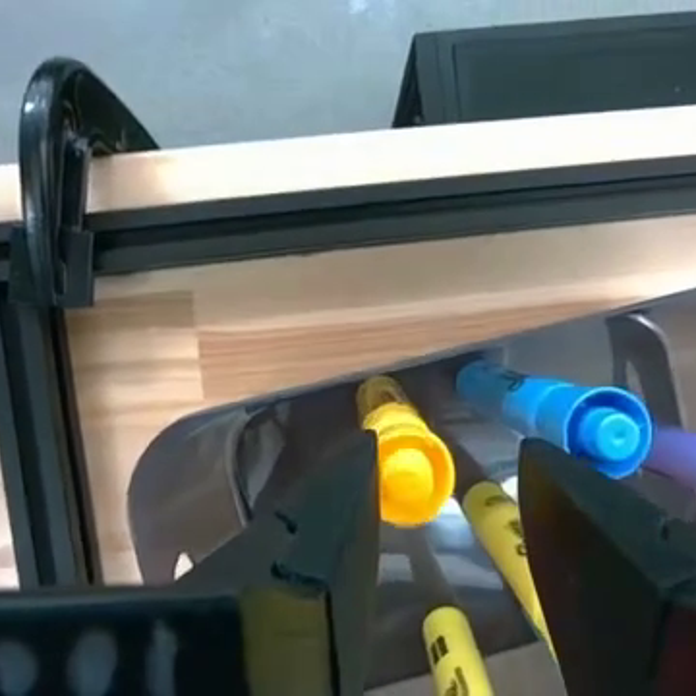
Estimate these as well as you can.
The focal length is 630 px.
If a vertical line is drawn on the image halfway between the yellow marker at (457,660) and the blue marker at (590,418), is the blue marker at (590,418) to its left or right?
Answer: Right
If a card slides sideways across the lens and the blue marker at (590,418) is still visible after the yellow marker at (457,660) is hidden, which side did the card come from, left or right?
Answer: Left
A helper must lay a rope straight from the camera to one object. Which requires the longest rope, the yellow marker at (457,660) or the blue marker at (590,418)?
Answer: The yellow marker
